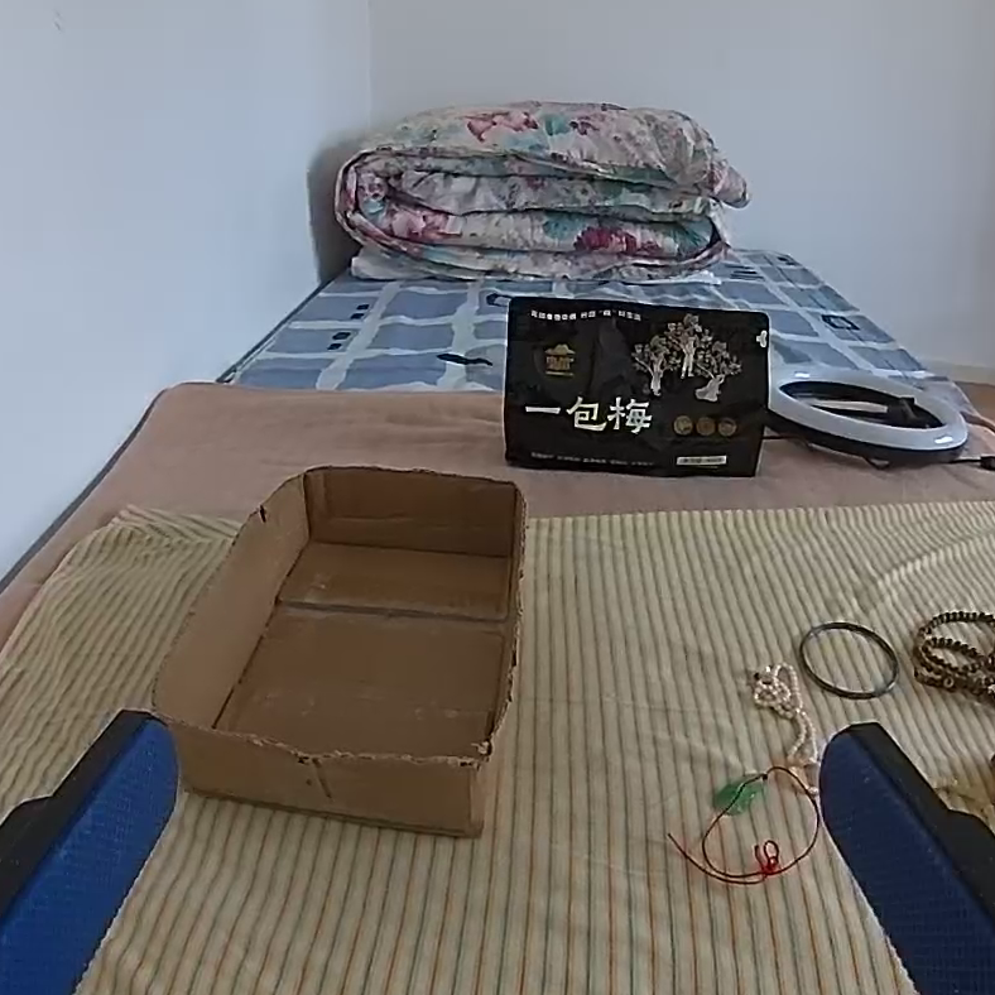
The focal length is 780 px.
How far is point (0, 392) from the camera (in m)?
0.530
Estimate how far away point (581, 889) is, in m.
0.329
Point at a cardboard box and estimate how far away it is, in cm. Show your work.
Location: (344, 666)
Endpoints: (189, 615), (515, 663)
Size in pixels = √((515 - 189)² + (663 - 615)²) = 330 px
Actual size ≈ 19.3 cm
Depth = focal length × actual size / size in pixels = 780 × 19.3 / 330 = 45.6 cm
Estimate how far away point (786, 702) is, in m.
0.430
